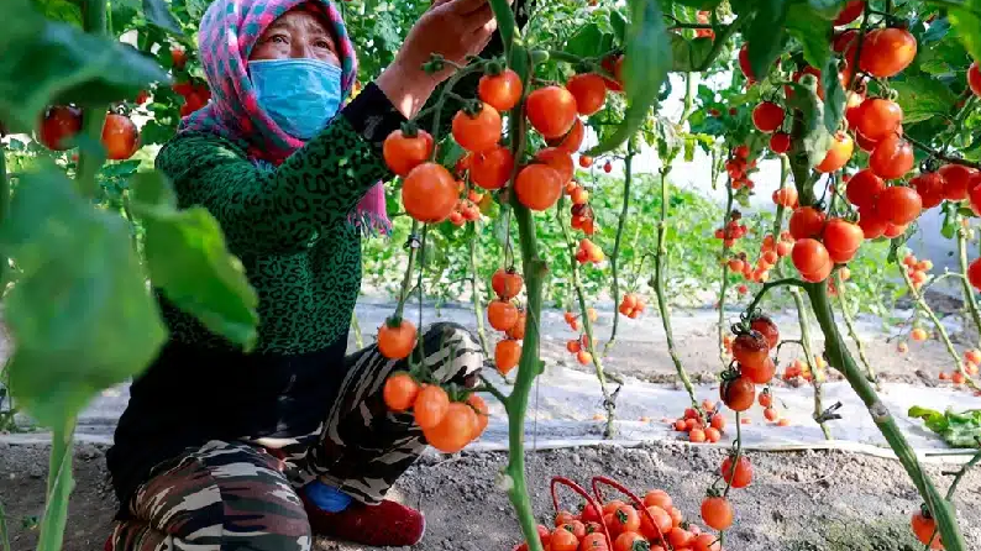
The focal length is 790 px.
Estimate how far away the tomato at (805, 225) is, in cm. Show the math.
Endpoints: (788, 222), (825, 222)
Physical size ≈ 3.8 cm
Apparent size = 825 - 788 = 37 px
Distance = focal length × physical size / apparent size = 790 × 3.8 / 37 = 81.1 cm
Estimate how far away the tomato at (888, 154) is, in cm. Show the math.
Endpoints: (891, 134), (891, 180)
Physical size ≈ 4.3 cm
Apparent size = 180 - 134 = 46 px
Distance = focal length × physical size / apparent size = 790 × 4.3 / 46 = 73.8 cm
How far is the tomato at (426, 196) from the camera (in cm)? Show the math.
Endpoints: (430, 162), (430, 222)
Physical size ≈ 4.8 cm
Apparent size = 222 - 162 = 60 px
Distance = focal length × physical size / apparent size = 790 × 4.8 / 60 = 63.2 cm
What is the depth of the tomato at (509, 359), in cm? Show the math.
Endpoints: (506, 338), (506, 374)
Physical size ≈ 3.6 cm
Apparent size = 374 - 338 = 36 px
Distance = focal length × physical size / apparent size = 790 × 3.6 / 36 = 79.0 cm
